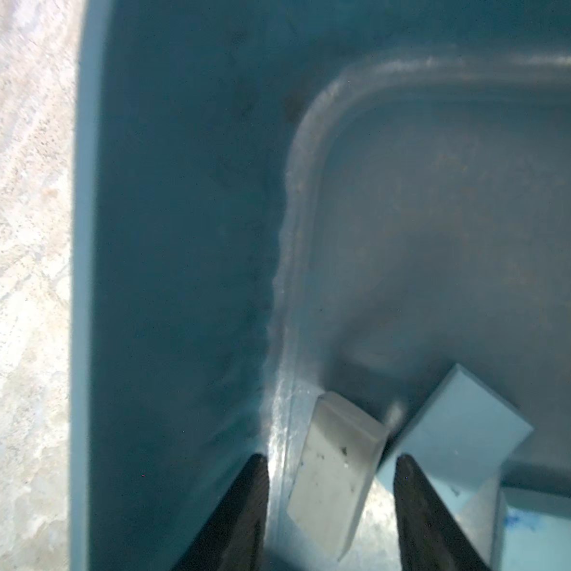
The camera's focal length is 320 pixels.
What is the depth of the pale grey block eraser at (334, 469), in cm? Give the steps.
Real span ≈ 5.0 cm
Endpoints: (310, 543), (355, 406)
Apparent span = √((355 - 310)² + (543 - 406)²) = 144 px
Distance = focal length × real span / apparent span = 320 × 5.0 / 144 = 11.1 cm
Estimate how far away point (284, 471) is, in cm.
12.3
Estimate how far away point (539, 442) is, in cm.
10.1
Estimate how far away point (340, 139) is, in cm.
10.4
